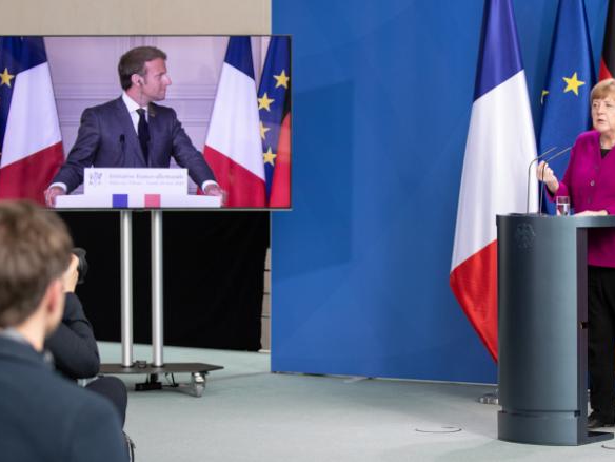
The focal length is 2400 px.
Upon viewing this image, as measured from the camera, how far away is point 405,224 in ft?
41.2

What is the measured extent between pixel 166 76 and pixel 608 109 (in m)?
3.25

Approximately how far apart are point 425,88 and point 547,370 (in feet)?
12.3

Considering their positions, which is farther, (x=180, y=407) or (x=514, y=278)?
(x=180, y=407)

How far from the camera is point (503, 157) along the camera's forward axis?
444 inches

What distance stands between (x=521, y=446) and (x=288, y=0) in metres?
4.64

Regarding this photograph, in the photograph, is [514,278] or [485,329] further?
[485,329]

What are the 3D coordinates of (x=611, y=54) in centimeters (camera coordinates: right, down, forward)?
(141, -82, 1109)

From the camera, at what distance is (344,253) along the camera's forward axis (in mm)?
12913

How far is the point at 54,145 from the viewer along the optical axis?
39.2 feet

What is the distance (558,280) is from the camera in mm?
8817

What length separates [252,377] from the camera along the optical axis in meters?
13.1

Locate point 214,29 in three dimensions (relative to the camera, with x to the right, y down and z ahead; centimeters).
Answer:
(-58, -125, 1484)

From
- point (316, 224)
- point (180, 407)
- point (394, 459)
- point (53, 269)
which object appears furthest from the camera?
point (316, 224)

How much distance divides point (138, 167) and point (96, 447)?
361 inches

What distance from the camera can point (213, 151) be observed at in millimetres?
11913

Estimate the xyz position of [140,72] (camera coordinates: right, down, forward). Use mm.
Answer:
(-826, -784, 11879)

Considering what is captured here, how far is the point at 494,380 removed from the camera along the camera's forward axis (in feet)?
40.3

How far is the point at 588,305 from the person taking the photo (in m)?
9.53

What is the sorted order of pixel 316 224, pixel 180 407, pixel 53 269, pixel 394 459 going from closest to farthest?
pixel 53 269
pixel 394 459
pixel 180 407
pixel 316 224

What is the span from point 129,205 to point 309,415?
1.72m

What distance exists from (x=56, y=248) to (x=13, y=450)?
251mm

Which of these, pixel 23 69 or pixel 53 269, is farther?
pixel 23 69
